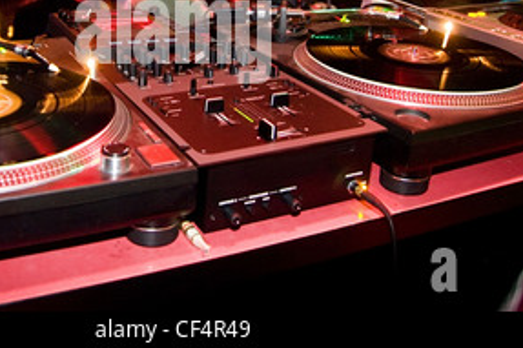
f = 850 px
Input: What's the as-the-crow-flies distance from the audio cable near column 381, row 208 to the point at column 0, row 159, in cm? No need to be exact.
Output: 43 centimetres.
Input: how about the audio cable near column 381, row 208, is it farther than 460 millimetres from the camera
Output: Yes.
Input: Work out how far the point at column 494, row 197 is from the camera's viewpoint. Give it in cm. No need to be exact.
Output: 106 centimetres.
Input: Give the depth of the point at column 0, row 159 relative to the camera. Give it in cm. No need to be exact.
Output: 84 centimetres.
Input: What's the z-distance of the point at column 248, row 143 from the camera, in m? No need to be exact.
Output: 0.93 metres.
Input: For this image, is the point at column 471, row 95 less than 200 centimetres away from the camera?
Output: Yes.
